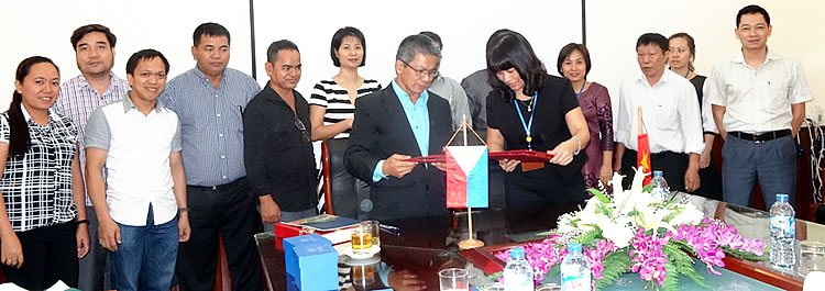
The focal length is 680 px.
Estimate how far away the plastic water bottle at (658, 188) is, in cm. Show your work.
Edge pixels: (658, 170), (661, 201)
Real size ≈ 12.3 cm
Size in pixels = √((661 − 658)² + (201 − 170)²) = 31 px
Distance from the camera = focal length × real size / size in pixels = 680 × 12.3 / 31 = 269.8 cm
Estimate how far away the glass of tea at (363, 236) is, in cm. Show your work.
Edge pixels: (362, 222), (362, 253)
Real size ≈ 10.6 cm
Size in pixels = 253 − 222 = 31 px
Distance from the camera = focal length × real size / size in pixels = 680 × 10.6 / 31 = 232.5 cm
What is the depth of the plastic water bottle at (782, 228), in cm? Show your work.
Edge pixels: (782, 193), (783, 270)
Real size ≈ 23.7 cm
Size in pixels = √((783 − 782)² + (270 − 193)²) = 77 px
Distance from the camera = focal length × real size / size in pixels = 680 × 23.7 / 77 = 209.3 cm
